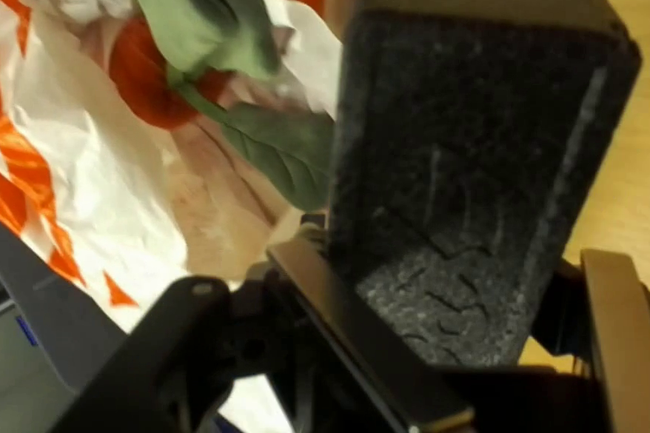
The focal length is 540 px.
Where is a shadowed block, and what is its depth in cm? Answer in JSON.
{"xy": [468, 160], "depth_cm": 10.5}
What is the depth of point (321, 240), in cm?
14.0
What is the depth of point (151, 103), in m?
0.316
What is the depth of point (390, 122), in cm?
10.2
